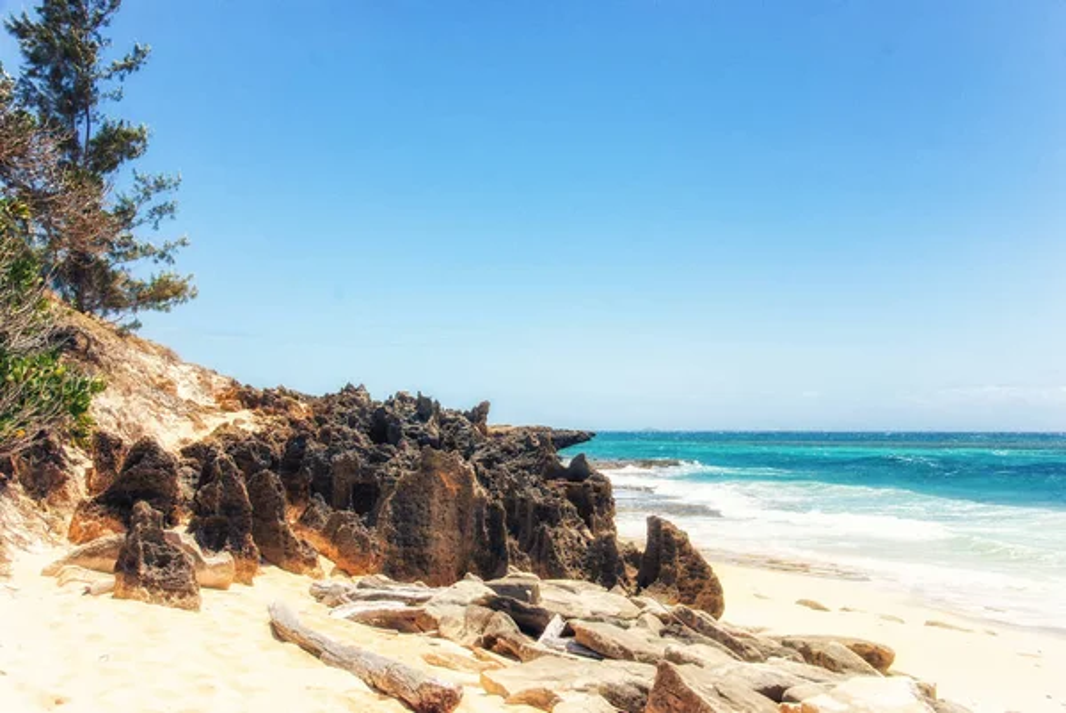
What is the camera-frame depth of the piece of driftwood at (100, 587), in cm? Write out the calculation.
Edges: (83, 590), (115, 584)
Actual span across the line of sight: about 27.5 cm
Span in pixels = sqrt((115 - 83)^2 + (590 - 584)^2) = 33 px
Focal length: about 750 px
Depth = focal length * actual span / span in pixels = 750 * 27.5 / 33 = 625.0 cm
